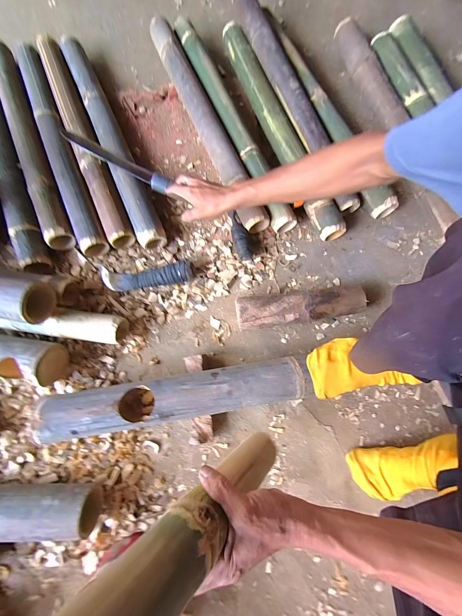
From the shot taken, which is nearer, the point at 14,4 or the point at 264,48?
the point at 264,48

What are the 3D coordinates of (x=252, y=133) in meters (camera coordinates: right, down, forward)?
(0.054, -0.430, 0.624)

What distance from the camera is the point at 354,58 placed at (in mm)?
621

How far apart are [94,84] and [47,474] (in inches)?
35.09

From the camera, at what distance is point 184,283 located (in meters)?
0.565

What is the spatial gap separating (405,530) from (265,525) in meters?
0.130

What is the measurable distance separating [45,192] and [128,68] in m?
0.478

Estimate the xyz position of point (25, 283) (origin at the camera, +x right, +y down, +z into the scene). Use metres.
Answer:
(-0.350, -0.042, 0.431)

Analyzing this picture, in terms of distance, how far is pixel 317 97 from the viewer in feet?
1.944

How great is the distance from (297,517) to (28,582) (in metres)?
0.549

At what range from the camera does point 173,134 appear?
65.8cm

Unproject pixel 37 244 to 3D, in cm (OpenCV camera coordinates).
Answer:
(-41.8, -13.7, 54.6)

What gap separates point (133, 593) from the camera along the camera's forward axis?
0.157 meters

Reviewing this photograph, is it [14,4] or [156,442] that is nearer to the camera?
[156,442]

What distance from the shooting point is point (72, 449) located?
0.481 meters

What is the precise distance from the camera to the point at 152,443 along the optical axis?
500mm

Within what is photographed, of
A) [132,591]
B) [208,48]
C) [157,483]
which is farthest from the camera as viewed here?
[208,48]

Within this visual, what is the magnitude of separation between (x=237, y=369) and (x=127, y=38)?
1041 mm

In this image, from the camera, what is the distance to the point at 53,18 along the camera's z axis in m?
0.820

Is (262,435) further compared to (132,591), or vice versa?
(262,435)

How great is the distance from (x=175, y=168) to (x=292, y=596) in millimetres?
917

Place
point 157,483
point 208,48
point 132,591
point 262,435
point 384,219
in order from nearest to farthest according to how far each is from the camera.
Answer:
point 132,591 → point 262,435 → point 157,483 → point 384,219 → point 208,48

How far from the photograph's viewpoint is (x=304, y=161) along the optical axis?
1.191ft
